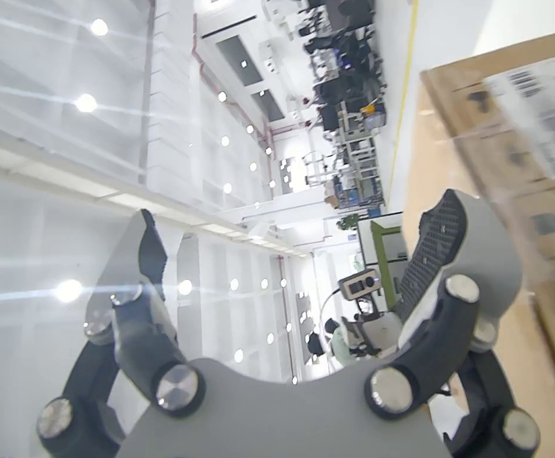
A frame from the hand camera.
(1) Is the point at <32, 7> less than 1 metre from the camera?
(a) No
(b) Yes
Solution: a
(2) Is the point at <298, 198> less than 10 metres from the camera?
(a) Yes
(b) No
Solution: a
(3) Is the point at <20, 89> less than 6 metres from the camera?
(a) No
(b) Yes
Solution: b
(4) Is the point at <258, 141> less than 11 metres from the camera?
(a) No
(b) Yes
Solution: b
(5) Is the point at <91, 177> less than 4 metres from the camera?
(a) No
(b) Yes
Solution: b
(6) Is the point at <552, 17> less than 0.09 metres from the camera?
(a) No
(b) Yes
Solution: a
